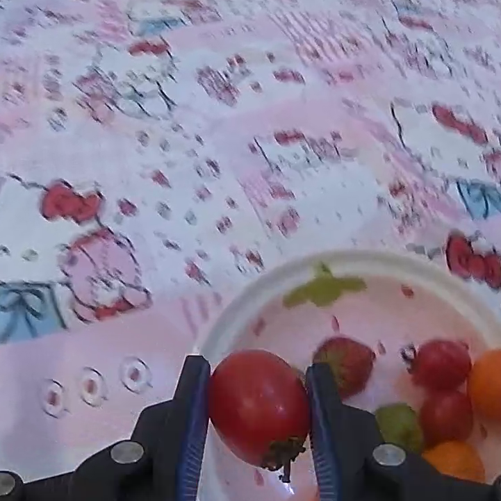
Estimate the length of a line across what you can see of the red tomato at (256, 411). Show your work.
Real size ≈ 3.0 cm
Edges: (236, 457), (282, 358)
Apparent size = √((282 − 236)² + (457 − 358)²) = 109 px
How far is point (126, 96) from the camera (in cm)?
32.8
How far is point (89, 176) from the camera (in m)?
0.271
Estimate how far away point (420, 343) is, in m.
0.236
